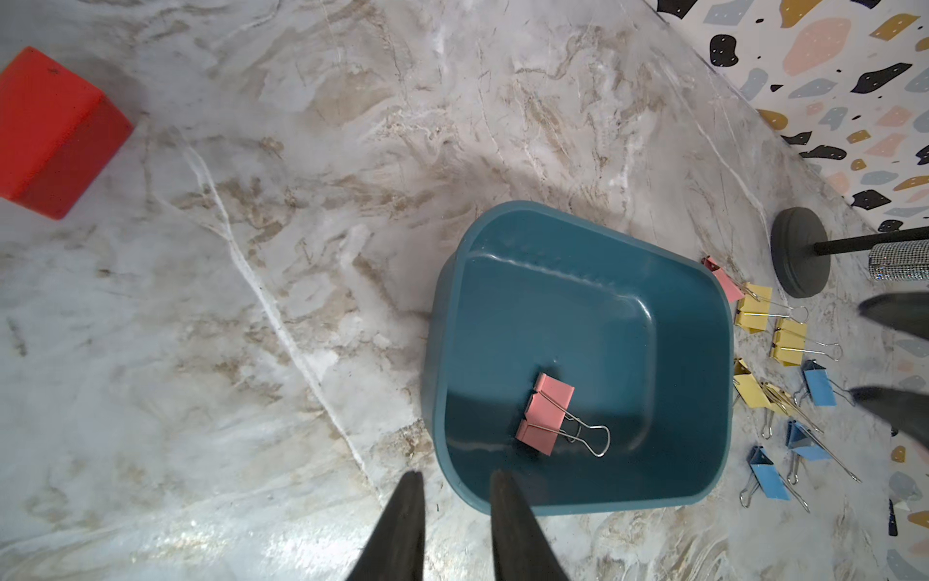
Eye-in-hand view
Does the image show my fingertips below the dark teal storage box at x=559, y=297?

Yes

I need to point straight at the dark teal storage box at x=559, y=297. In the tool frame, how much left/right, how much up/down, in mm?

Right 84 mm, then down 35 mm

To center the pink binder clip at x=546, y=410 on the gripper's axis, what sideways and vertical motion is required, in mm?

Right 65 mm, then down 92 mm

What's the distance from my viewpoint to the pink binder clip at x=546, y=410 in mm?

Approximately 244 mm

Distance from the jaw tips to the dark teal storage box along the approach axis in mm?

Approximately 183 mm

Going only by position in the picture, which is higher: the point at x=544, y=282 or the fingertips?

The point at x=544, y=282

